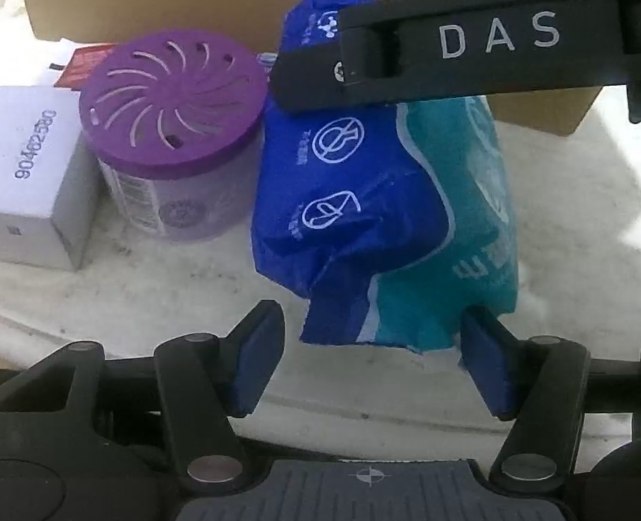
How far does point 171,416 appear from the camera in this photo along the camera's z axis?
0.262ft

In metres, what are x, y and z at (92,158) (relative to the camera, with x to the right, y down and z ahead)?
(-0.089, -0.038, 0.193)

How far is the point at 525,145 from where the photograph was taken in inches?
9.83

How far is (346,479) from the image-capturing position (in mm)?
64

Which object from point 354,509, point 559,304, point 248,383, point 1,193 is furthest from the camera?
point 559,304

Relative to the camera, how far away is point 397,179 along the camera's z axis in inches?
4.55

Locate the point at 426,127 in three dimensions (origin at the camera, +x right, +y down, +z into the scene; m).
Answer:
(0.025, -0.031, 0.122)

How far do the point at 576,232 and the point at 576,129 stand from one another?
0.072m

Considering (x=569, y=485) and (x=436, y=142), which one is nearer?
(x=569, y=485)

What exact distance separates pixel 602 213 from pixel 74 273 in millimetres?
237

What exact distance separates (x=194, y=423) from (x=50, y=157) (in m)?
0.138

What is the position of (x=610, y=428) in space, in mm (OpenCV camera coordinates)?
(111, 68, 181)

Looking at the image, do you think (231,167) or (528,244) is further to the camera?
(528,244)

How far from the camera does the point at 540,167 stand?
24.3 centimetres

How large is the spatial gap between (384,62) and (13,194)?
141 mm

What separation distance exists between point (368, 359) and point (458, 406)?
0.121 feet

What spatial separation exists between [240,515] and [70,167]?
0.156m

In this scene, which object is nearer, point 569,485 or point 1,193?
point 569,485

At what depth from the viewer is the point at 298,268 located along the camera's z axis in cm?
12.9

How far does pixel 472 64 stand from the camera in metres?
0.088

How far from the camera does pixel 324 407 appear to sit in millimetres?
183

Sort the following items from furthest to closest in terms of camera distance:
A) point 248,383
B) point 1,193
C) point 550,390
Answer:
point 1,193, point 248,383, point 550,390

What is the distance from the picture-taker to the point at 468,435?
18.3cm
